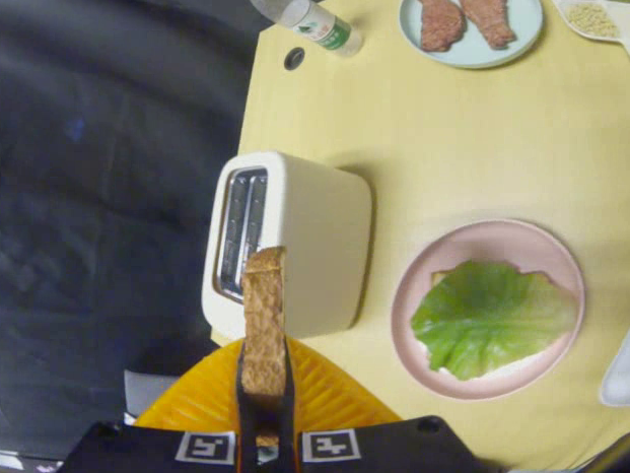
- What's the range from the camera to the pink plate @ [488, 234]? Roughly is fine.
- 31 centimeters.
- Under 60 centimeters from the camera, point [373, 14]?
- Yep.
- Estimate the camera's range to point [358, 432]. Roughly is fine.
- 7 centimeters.
